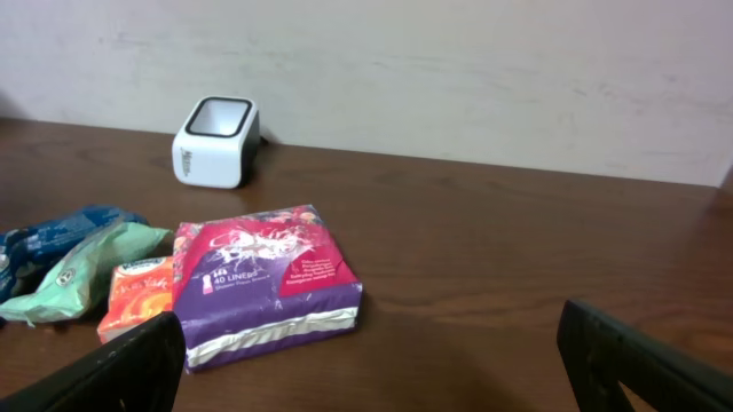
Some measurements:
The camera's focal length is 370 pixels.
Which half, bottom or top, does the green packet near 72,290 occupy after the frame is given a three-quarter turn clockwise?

Bottom.

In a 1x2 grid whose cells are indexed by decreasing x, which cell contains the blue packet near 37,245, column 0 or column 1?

Column 1.

